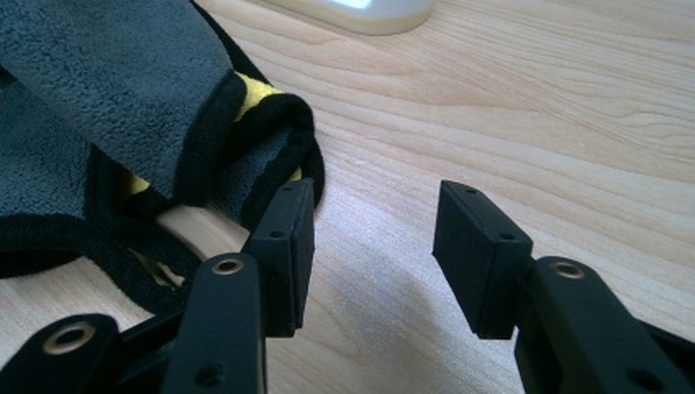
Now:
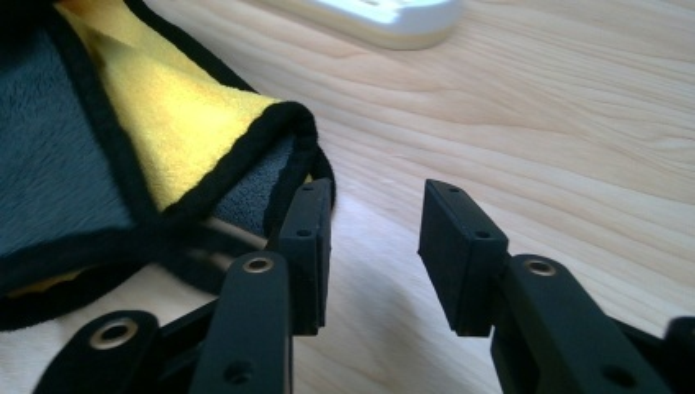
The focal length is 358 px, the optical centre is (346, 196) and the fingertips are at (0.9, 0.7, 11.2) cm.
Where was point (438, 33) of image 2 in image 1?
[414, 17]
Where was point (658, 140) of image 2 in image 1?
[629, 116]
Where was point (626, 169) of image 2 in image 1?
[597, 145]
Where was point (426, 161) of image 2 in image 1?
[399, 142]
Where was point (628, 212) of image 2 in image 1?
[598, 186]
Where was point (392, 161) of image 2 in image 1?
[365, 143]
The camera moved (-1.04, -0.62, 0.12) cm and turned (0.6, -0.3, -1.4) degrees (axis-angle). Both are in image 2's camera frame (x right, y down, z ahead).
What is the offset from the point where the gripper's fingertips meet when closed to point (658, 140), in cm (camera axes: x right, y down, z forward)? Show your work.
In image 1: (629, 116)
Lens distortion: small
Corrected for the turn = (629, 116) rotated by (-0.6, 0.3, 1.4) degrees = (633, 127)
Parallax in x = 633 - 658 = -25 px
Pixels from centre = 633 - 346 = 287 px
Depth = (focal length * move right - pixels from centre * move ahead) / parallax = (358 * (-1.04) - 287 * 0.12) / (-25) = (-372.32 - 34.44) / (-25) = -406.76 / (-25) = 16.3 cm
Right of the camera ≈ 14.4 cm
Down from the camera ≈ -2.6 cm
Offset = (right, down, depth) - fingertips = (14.4, -2.6, 16.3) - (0.9, 0.7, 11.2) = (13.5, -3.3, 5.1) cm
Would the fingertips close on that exact spot? no
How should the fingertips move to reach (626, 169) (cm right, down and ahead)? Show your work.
In image 1: (597, 145)
Lens distortion: small
Corrected for the turn = (597, 145) rotated by (-0.6, 0.3, 1.4) degrees = (601, 155)
Parallax in x = 601 - 626 = -25 px
Pixels from centre = 601 - 346 = 255 px
Depth = (focal length * move right - pixels from centre * move ahead) / parallax = (358 * (-1.04) - 255 * 0.12) / (-25) = (-372.32 - 30.6) / (-25) = -402.92 / (-25) = 16.1 cm
Right of the camera ≈ 12.8 cm
Down from the camera ≈ -1.2 cm
Offset = (right, down, depth) - fingertips = (12.8, -1.2, 16.1) - (0.9, 0.7, 11.2) = (11.9, -1.9, 4.9) cm
Would the fingertips close on that exact spot? no
